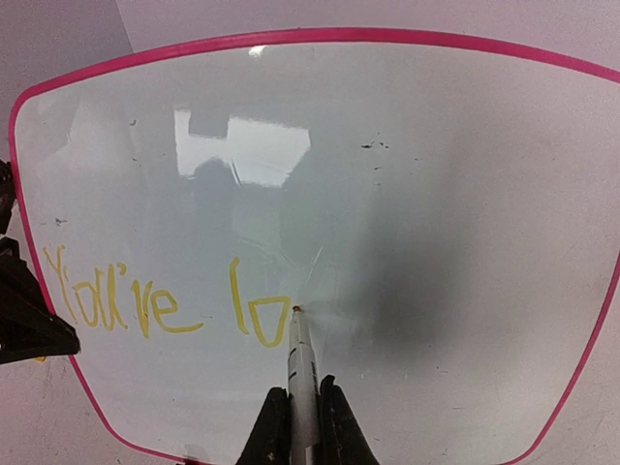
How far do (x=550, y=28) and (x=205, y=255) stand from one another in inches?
17.27

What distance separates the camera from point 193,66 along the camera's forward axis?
125mm

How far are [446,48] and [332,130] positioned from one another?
0.06m

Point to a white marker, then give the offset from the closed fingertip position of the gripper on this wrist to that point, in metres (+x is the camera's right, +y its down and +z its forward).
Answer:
(302, 363), offset (-0.002, -0.007, 0.014)

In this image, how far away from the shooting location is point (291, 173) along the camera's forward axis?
138mm

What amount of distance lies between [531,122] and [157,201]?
17.5 centimetres

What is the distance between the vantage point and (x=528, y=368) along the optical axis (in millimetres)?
158

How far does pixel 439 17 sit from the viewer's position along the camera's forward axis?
33.6cm

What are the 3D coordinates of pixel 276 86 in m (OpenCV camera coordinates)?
(-0.011, -0.059, 0.126)

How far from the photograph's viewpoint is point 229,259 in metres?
0.15

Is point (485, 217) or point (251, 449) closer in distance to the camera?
point (251, 449)

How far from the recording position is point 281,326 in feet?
0.53

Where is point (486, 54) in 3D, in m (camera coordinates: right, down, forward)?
(0.076, -0.074, 0.110)

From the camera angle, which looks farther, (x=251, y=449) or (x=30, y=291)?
(x=30, y=291)

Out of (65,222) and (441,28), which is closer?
(65,222)

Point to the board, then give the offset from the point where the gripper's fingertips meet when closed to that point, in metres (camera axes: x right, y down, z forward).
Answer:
[436,194], offset (0.054, -0.067, 0.039)

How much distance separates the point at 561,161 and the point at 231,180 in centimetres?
15.3

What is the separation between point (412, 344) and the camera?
0.519 ft

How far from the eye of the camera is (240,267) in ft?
0.51
